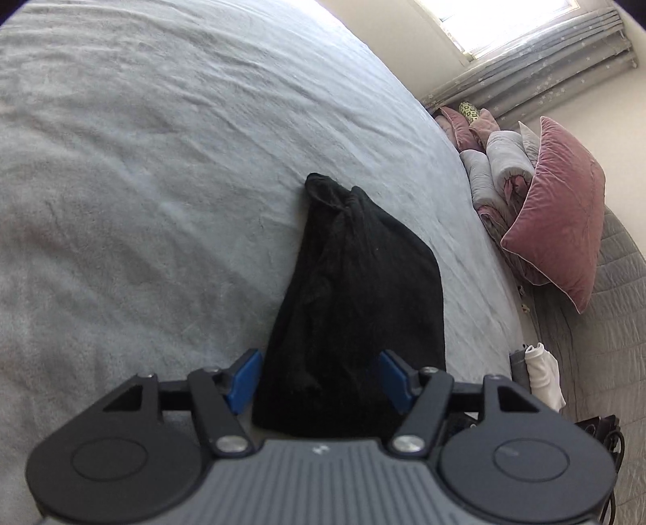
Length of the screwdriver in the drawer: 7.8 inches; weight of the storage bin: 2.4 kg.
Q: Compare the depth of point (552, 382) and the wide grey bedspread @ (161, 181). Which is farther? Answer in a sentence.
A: I think point (552, 382).
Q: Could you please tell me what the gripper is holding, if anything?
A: Nothing; its jaws are open
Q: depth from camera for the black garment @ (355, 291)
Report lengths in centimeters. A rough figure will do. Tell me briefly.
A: Estimated at 17 cm.
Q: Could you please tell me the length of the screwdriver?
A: 7.8 inches
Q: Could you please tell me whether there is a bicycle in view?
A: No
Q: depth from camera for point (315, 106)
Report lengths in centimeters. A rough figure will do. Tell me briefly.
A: Close to 32 cm.
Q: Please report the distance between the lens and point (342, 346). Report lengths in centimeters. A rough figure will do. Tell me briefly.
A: Roughly 16 cm.
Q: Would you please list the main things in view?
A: Black cloth, grey bedding, pillows, curtain, window, gripper
